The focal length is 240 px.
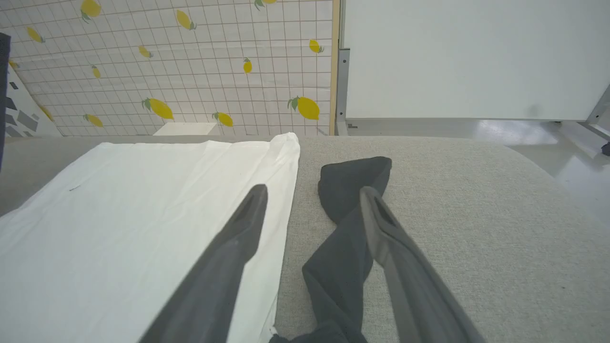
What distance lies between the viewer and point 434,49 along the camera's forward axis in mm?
829

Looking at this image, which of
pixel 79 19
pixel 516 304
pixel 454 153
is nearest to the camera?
pixel 516 304

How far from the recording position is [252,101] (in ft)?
2.734

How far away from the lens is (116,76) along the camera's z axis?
815 millimetres

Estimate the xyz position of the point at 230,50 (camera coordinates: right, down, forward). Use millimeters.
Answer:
(-231, -380, 732)

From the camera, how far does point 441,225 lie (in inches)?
9.61

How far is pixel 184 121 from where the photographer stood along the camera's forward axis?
2.991 feet

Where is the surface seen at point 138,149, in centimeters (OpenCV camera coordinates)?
(-26.5, -3.5, 37.0)

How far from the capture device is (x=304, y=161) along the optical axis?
0.335 meters

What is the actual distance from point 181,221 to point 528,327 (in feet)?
1.047

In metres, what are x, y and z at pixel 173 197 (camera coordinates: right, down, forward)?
(-0.153, 0.031, 0.274)

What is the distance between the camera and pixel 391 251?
0.254ft

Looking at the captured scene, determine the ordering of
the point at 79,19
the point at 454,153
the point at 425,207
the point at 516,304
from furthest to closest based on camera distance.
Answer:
the point at 79,19, the point at 454,153, the point at 425,207, the point at 516,304

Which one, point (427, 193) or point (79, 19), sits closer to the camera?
point (427, 193)

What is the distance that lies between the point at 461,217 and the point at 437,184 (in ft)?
0.180

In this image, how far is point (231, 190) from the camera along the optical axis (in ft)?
0.922

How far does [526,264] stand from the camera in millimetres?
209

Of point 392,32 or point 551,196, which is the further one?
point 392,32

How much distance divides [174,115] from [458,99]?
1.126 meters

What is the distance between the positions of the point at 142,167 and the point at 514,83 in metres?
1.229

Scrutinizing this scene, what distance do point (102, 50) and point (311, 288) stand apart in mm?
1035

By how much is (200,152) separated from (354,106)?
776 millimetres

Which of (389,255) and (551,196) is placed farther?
(551,196)
